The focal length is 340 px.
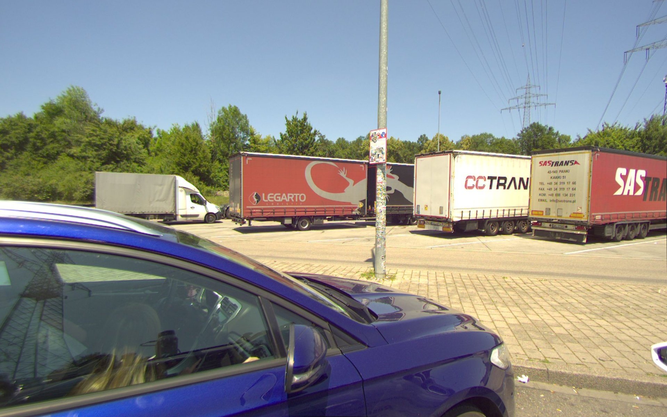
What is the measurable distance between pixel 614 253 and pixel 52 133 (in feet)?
183

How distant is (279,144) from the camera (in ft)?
146

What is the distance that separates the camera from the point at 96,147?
3590 centimetres

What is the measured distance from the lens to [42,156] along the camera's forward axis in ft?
126

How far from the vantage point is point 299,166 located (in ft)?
61.9

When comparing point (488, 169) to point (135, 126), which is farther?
point (135, 126)

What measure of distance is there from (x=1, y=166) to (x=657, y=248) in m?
53.7

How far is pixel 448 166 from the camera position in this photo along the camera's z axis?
51.9 ft

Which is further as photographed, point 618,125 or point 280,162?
point 618,125

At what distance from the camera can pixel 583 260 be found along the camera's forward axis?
1008 centimetres

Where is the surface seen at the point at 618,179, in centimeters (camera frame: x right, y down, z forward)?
(1291, -137, 1564)

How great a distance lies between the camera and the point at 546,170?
1552 centimetres

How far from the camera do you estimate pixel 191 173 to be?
108 feet

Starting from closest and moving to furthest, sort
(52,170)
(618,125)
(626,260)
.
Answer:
(626,260) < (52,170) < (618,125)

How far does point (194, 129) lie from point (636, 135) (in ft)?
164

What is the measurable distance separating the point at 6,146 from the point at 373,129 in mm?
51260

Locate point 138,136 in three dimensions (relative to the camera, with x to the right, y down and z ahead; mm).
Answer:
(-25361, -9162, 43855)

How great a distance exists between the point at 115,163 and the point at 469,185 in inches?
1422

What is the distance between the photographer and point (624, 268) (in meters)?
8.74

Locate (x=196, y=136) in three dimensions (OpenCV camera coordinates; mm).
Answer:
(-17585, -9112, 43190)

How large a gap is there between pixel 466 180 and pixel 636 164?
8223 mm

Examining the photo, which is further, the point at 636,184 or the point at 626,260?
the point at 636,184

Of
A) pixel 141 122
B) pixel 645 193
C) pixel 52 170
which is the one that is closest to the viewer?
pixel 645 193
